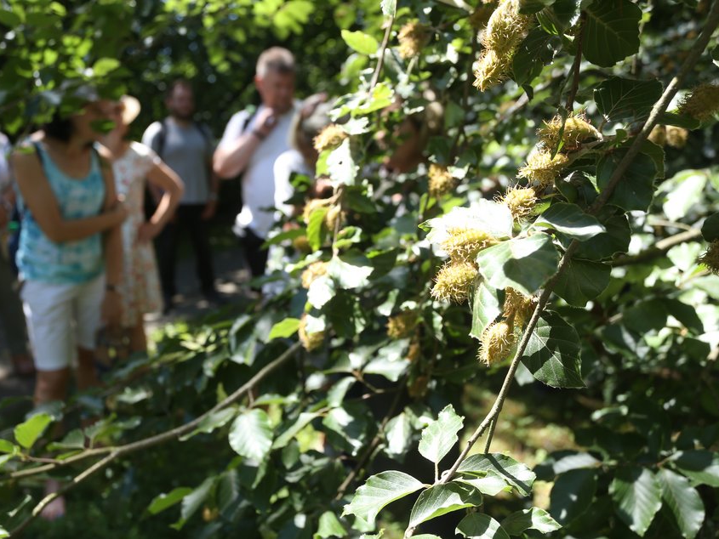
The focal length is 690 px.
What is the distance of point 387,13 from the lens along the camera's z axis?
1.06 meters

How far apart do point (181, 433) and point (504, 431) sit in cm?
268

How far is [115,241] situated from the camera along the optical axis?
10.5ft

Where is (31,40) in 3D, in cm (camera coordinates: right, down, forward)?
(-105, -73, 217)

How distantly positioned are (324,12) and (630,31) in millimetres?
3148

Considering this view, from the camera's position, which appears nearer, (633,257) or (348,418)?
(348,418)

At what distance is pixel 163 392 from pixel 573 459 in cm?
105

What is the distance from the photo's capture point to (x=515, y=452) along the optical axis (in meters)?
3.57

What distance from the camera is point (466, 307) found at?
1438 mm

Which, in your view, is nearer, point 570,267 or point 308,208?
point 570,267

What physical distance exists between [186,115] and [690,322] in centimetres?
508

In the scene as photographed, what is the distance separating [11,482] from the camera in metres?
1.53

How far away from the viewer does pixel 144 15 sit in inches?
121

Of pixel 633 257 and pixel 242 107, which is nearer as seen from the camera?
pixel 633 257

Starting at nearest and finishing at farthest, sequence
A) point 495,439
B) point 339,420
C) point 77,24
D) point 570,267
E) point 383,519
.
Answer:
point 570,267 → point 339,420 → point 77,24 → point 383,519 → point 495,439

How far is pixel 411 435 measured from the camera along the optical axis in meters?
1.35

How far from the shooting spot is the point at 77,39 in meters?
2.37

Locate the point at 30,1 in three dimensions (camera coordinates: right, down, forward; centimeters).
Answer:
(-109, -88, 224)

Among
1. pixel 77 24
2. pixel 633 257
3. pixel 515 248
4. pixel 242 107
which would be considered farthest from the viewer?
pixel 242 107

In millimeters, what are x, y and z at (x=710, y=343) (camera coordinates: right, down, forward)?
(868, 182, 1718)

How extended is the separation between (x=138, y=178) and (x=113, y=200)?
79 cm

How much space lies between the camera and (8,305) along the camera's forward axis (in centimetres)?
461

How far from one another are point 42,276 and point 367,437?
6.80 ft
